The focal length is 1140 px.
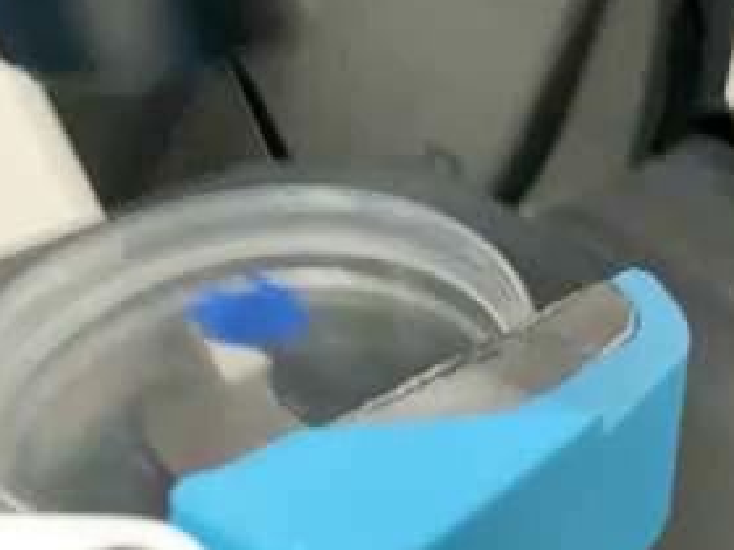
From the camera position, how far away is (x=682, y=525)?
0.570 ft

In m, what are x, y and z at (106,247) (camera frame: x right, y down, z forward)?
(-0.051, -0.006, 0.235)

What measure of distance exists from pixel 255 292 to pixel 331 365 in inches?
0.98

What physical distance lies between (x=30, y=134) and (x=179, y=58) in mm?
157

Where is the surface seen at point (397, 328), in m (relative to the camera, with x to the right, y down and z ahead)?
(0.006, 0.010, 0.222)

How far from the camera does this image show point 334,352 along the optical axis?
218mm

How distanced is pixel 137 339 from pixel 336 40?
2.197ft

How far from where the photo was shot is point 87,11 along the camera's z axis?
0.139m

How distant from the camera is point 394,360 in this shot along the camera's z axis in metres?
0.216

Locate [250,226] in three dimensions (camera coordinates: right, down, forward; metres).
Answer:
(-0.024, -0.010, 0.241)

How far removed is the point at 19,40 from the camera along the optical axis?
0.145 metres

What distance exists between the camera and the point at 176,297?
0.753 feet

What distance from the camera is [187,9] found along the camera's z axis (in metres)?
0.140

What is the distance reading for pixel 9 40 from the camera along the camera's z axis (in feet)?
0.479

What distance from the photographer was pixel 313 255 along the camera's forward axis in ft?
0.776
